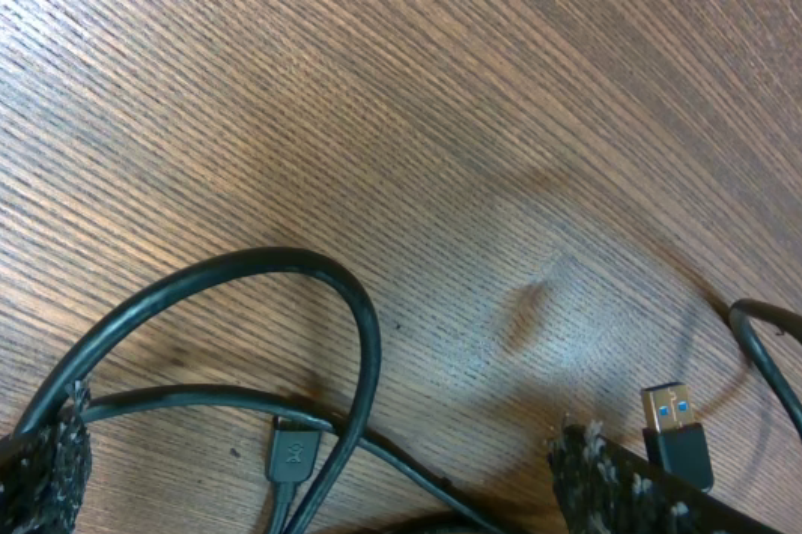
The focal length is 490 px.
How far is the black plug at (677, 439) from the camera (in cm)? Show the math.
Actual size ≈ 2.3 cm
Edges: (645, 446), (703, 434)
Size in the image = √((703 − 645)² + (446 − 434)²) = 59 px
Depth = focal length × actual size ÷ size in the image = 490 × 2.3 ÷ 59 = 19.1 cm
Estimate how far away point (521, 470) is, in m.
0.186
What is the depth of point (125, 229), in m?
0.124
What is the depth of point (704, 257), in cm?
17.2
